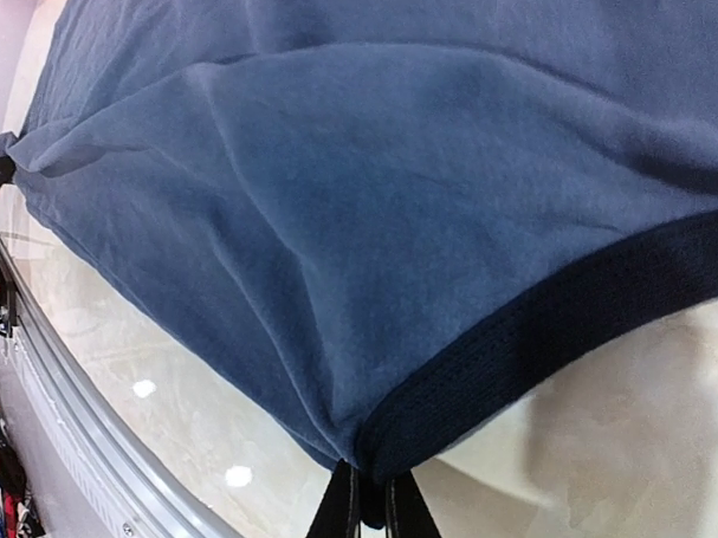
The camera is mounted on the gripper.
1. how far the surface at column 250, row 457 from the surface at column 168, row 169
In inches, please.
approximately 4.7 in
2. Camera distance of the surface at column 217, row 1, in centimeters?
approximately 13.8 cm
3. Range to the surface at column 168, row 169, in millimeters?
approximately 154 mm
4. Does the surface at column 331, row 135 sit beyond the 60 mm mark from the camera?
yes
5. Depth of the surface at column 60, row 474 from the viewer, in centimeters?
approximately 29.1 cm
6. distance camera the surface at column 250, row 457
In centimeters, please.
approximately 13.5 cm
